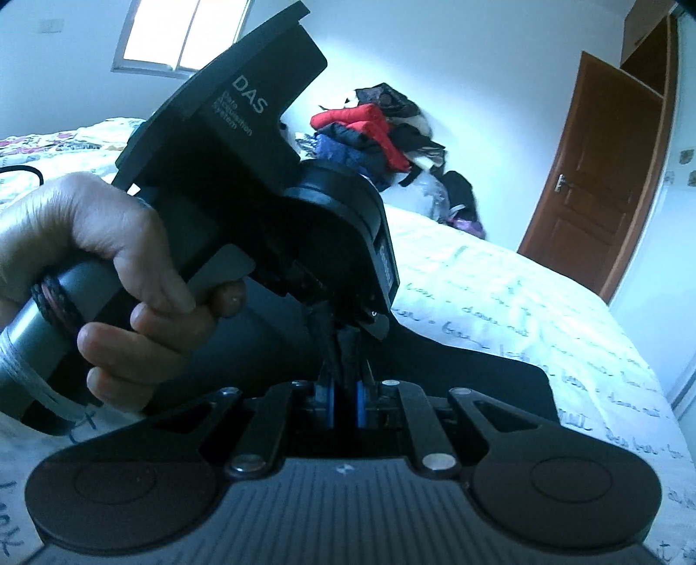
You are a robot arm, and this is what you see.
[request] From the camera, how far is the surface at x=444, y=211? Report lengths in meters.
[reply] 1.975
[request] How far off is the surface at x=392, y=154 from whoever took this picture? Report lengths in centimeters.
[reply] 183.7
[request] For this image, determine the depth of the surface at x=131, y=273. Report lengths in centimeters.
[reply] 9.6
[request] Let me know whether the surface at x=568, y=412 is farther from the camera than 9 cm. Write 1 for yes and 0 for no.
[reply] 1
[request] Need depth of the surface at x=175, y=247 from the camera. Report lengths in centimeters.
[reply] 11.3
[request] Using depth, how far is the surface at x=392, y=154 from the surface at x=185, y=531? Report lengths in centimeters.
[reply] 202.3
